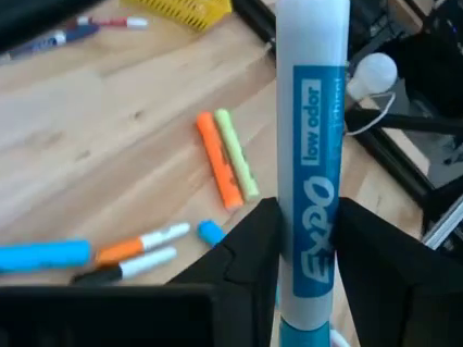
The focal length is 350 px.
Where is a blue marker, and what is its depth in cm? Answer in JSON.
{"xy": [312, 14], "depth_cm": 8.4}
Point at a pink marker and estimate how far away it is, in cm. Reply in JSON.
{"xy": [134, 22], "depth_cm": 43.5}
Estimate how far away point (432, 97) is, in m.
2.161
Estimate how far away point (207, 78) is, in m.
0.477
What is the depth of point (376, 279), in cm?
7.3
